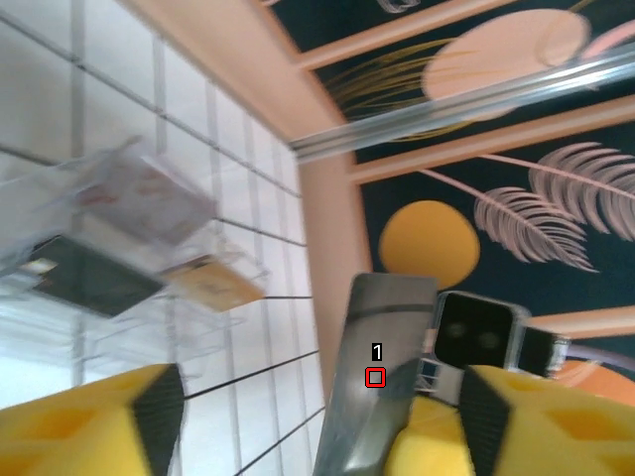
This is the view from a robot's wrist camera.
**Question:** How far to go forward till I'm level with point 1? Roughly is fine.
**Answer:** About 2 cm, forward only.

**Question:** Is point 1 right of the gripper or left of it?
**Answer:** It's right for point 1.

